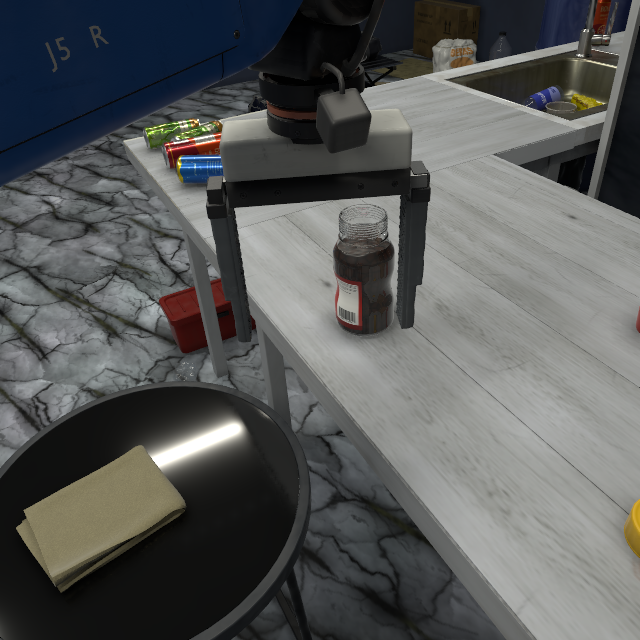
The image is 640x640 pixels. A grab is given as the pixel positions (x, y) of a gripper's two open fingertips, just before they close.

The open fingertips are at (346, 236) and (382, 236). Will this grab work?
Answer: No

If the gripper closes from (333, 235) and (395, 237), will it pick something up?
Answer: Yes

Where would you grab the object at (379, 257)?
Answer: [[330, 240], [397, 238]]

